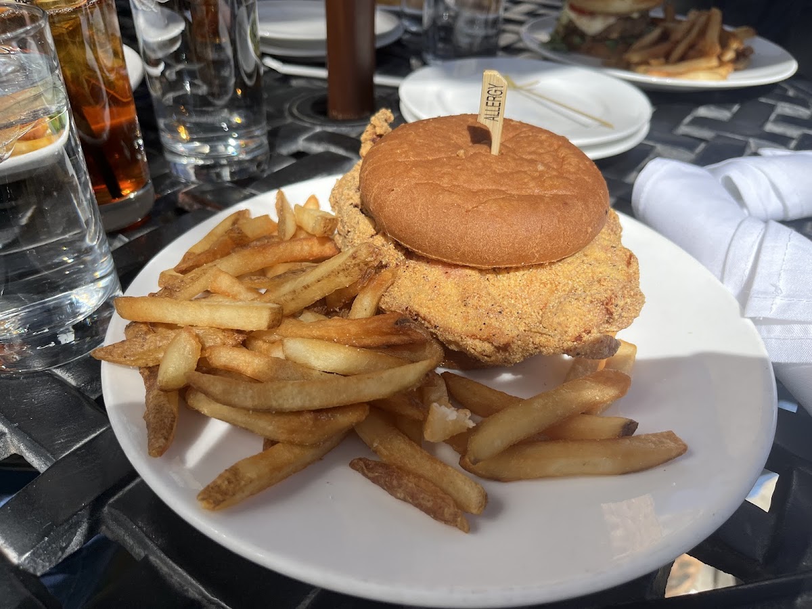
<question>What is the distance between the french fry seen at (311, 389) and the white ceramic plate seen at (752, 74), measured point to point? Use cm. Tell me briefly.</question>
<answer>approx 51.5 centimeters</answer>
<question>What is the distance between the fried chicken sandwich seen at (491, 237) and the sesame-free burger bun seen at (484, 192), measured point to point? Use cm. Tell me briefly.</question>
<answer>approx 2.4 centimeters</answer>
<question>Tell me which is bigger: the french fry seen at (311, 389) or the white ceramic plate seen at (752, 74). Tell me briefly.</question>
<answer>The white ceramic plate wins.</answer>
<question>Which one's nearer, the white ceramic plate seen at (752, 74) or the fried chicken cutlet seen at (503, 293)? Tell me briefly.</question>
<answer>Going with the fried chicken cutlet.</answer>
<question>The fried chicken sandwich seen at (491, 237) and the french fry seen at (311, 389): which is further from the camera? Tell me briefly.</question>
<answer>The fried chicken sandwich is further away.</answer>
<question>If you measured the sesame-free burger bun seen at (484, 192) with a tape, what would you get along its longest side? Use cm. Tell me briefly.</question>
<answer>Around 11.1 centimeters, longest side.</answer>
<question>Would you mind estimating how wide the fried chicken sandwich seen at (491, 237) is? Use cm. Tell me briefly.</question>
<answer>Just about 13.8 centimeters.</answer>
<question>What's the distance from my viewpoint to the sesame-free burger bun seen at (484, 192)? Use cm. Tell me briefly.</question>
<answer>It's 35.5 centimeters away.</answer>
